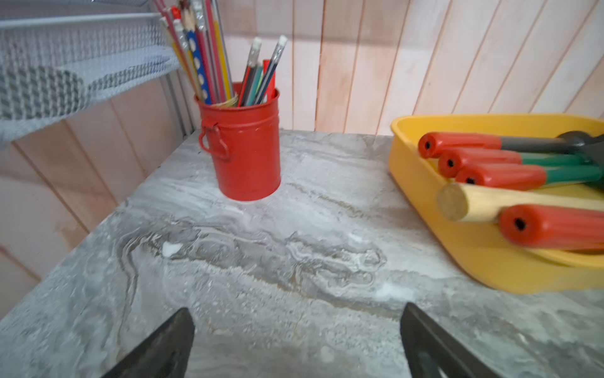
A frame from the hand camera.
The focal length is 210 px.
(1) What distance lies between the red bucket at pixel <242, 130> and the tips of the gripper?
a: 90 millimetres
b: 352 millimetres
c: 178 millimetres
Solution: c: 178 millimetres
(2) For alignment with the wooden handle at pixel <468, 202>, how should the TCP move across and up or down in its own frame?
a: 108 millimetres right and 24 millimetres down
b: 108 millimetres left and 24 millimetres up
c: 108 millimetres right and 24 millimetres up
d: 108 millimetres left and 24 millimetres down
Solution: c: 108 millimetres right and 24 millimetres up
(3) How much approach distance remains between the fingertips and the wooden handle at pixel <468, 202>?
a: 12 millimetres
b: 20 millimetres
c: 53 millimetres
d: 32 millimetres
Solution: c: 53 millimetres
